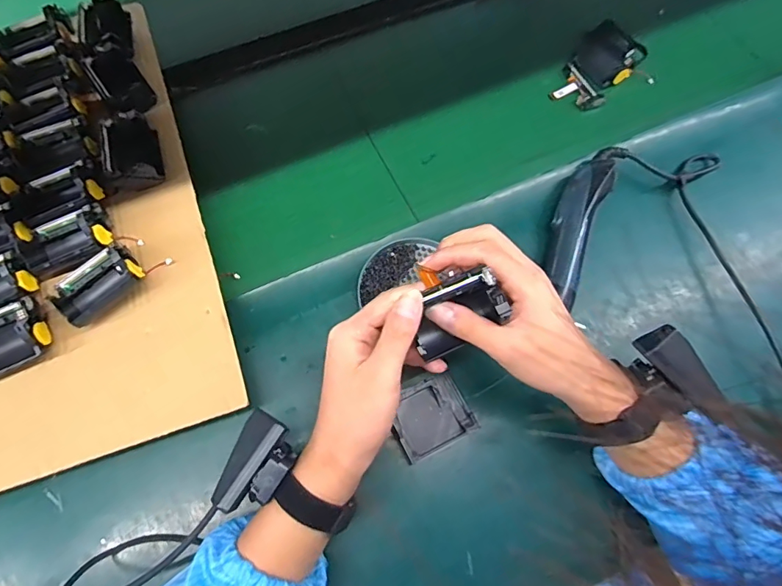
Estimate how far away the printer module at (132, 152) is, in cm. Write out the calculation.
Endpoints: (131, 115), (131, 189)
Actual size ≈ 7.5 cm
Size in pixels = 189 - 115 = 74 px
Focal length ≈ 460 px
Distance = focal length · actual size / size in pixels = 460 · 7.5 / 74 = 46.6 cm
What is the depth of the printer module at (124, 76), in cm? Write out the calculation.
Endpoints: (99, 51), (141, 112)
Actual size ≈ 8.0 cm
Size in pixels = √((141 - 99)² + (112 - 51)²) = 74 px
Distance = focal length · actual size / size in pixels = 460 · 8.0 / 74 = 49.7 cm
